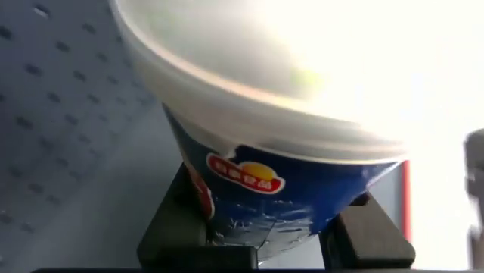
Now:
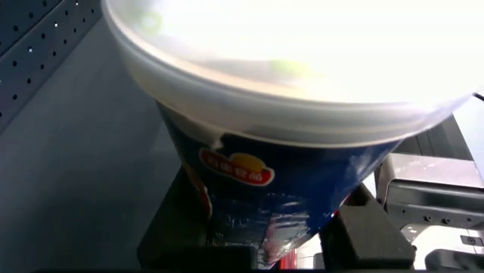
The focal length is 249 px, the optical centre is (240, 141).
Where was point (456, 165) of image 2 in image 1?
out of view
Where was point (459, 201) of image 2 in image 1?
out of view
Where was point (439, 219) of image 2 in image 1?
out of view
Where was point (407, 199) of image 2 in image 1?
out of view
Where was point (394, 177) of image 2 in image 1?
out of view
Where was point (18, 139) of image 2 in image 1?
[135, 140]
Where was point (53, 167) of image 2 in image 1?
[167, 177]
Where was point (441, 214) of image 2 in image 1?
out of view
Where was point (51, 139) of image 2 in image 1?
[166, 146]
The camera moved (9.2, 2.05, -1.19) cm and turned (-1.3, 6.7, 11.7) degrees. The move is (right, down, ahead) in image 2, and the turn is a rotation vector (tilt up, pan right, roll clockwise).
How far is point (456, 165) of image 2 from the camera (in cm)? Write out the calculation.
In image 1: out of view, so can't triangulate
Depth ~ 40.7 cm
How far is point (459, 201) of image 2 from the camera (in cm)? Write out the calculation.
In image 1: out of view, so can't triangulate
Depth ~ 38.8 cm
